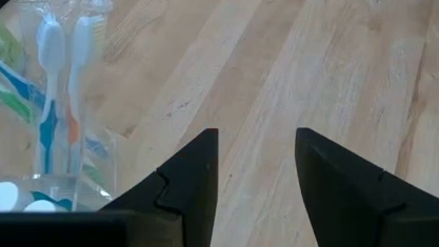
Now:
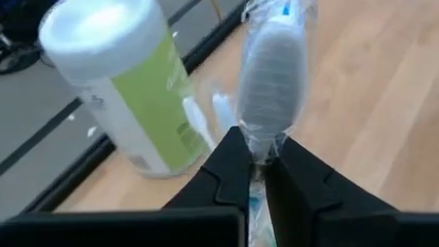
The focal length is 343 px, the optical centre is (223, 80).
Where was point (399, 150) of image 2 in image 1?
[226, 59]
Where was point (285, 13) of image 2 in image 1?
moved
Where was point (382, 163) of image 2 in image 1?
[208, 73]
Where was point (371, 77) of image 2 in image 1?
out of view
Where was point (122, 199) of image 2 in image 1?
out of view
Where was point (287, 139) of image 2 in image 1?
on the gripper
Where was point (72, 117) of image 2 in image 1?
out of view
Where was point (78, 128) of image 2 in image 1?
out of view
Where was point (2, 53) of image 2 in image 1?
out of view
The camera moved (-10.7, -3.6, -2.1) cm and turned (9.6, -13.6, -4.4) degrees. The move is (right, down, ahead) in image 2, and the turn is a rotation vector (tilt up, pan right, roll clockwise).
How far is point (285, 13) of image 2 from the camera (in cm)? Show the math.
Match in image 1: it moved, so can't triangulate
Depth ≈ 7.9 cm
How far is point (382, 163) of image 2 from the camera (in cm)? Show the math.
Match in image 1: (208, 73)
Lens distortion: small
Without the rotation = (208, 73) rotated by (-9.6, 13.6, 4.4) degrees = (289, 134)
Parallax in x = 289 − 382 = -93 px
Pixels from centre = 289 − 223 = 66 px
Depth = (focal length × move right − pixels from centre × move ahead) ÷ parallax = (343 × (-10.7) − 66 × (-2.1)) ÷ (-93) = (-3670.1 − (-138.6)) ÷ (-93) = -3531.5 ÷ (-93) = 38.0 cm
